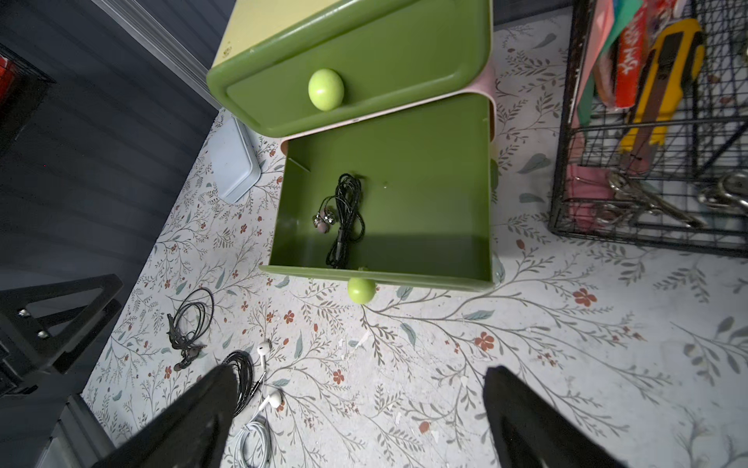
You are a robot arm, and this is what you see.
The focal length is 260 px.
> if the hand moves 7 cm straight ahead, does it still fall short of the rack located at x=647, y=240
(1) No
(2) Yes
2
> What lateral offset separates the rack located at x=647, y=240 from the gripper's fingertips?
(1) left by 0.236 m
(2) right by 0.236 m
2
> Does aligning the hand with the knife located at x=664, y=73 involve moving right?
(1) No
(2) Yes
2
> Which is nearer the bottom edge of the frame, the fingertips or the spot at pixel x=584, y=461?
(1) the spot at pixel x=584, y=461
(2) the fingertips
1
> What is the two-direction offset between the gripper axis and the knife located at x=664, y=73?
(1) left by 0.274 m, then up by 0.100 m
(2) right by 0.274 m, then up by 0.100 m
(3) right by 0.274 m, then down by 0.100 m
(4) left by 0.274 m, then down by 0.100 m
2
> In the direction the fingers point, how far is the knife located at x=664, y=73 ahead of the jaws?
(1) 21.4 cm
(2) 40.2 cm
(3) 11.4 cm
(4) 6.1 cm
1
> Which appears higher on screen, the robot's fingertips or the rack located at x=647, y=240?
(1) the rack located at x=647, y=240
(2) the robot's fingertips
1
